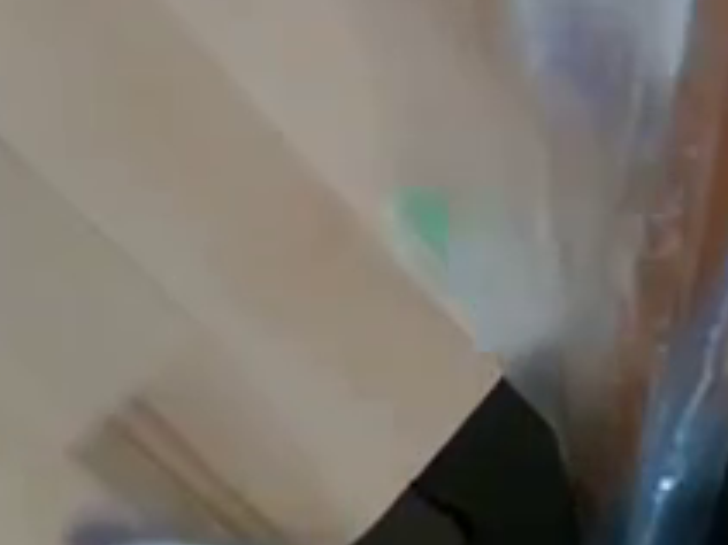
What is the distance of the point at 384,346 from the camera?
10.68 inches

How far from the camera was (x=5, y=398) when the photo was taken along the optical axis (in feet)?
0.869

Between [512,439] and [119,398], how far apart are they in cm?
19.8

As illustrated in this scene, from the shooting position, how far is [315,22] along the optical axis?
24.0 cm

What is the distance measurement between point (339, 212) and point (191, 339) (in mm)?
45

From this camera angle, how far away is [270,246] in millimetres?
258

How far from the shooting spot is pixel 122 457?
0.274 meters

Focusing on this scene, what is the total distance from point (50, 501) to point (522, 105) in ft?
0.473

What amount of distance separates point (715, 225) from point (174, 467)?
196 mm

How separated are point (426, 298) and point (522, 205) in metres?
0.032

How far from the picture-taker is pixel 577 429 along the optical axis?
0.284ft

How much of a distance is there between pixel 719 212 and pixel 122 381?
18.8cm

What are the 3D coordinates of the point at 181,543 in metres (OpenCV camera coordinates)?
(-0.043, 0.066, 0.284)

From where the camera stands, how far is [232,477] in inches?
11.00

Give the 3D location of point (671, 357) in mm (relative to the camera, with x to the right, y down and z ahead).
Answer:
(28, 8, 98)

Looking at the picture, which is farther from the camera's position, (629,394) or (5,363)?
(5,363)

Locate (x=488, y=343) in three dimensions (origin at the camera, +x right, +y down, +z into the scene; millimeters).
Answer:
(31, 17, 273)

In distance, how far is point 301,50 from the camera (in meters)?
0.242

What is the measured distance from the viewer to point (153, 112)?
0.244 metres

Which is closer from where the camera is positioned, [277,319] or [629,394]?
[629,394]
